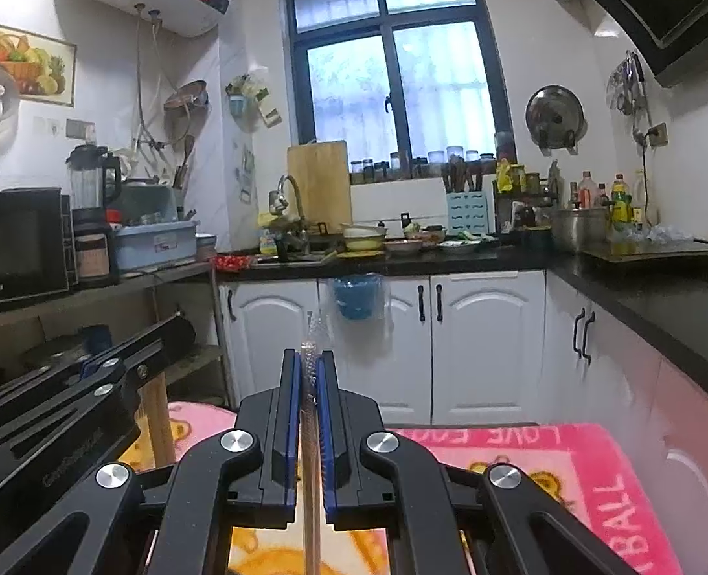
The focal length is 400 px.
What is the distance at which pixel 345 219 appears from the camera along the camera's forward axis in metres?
1.917

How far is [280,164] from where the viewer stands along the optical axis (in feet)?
6.575

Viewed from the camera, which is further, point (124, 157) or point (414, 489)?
point (124, 157)

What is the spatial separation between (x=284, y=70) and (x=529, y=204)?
4.726 feet

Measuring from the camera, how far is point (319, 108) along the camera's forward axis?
6.743ft

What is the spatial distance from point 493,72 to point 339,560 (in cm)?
206.9

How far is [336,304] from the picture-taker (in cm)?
145.0

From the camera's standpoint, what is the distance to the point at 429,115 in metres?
1.891

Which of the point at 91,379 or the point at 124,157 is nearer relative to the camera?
the point at 91,379

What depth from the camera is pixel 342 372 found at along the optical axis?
1511 mm

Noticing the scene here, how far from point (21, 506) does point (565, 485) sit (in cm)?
54.1

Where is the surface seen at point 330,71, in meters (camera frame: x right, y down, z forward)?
(-0.106, -1.211, 2.004)

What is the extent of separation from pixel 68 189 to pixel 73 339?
0.581 metres

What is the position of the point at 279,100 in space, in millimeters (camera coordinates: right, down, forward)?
(-383, -1002, 1942)

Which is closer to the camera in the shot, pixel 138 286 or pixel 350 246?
pixel 138 286

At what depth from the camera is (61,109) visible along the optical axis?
110.5 cm

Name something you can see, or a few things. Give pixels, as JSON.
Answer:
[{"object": "black counter", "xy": [700, 307]}]

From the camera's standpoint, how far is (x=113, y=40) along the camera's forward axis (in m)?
1.281
